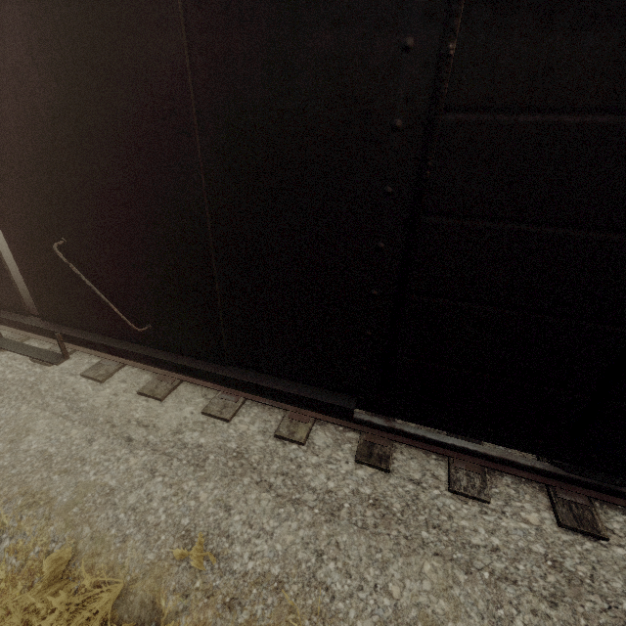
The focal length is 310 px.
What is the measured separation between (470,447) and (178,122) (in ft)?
13.3

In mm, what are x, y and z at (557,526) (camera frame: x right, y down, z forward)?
(2330, 2040, 2988)

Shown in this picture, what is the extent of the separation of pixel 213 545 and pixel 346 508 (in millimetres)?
1307

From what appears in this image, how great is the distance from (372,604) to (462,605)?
742 millimetres

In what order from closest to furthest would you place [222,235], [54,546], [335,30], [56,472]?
[335,30]
[222,235]
[54,546]
[56,472]

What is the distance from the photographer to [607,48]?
1326mm

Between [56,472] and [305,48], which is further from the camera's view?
[56,472]

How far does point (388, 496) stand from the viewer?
321 cm

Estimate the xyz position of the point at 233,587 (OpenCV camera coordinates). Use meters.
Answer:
(-0.68, 2.33, 2.66)

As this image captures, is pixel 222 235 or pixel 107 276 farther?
pixel 107 276

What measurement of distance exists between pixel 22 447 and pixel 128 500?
5.46 ft

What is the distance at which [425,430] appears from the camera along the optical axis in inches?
143

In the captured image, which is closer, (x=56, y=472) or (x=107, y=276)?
(x=107, y=276)

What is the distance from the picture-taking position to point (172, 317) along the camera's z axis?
2881 mm

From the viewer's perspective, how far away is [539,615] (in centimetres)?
254

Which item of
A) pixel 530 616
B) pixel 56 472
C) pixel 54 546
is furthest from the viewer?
pixel 56 472

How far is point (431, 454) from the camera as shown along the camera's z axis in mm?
3641

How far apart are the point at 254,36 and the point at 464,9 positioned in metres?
1.05

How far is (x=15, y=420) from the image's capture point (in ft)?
13.4

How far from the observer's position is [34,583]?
2877mm

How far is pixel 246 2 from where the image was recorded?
1644 millimetres

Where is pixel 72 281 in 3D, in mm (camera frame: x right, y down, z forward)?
(-2370, -314, 3090)

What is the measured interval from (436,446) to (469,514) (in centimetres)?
71
